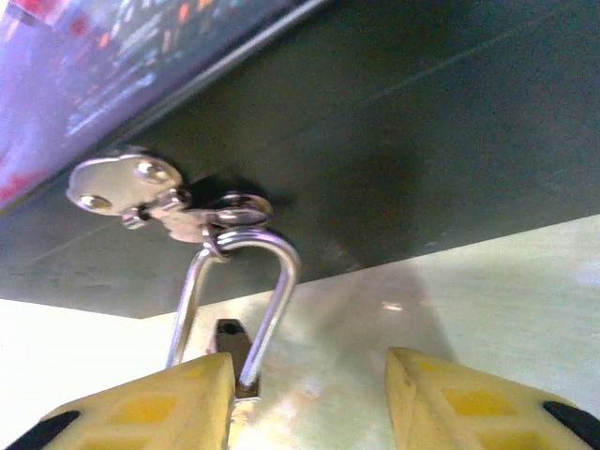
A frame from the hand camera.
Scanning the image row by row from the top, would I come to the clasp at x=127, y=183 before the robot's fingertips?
yes

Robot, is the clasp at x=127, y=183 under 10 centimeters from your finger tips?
yes

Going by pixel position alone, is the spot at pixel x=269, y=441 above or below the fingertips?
below

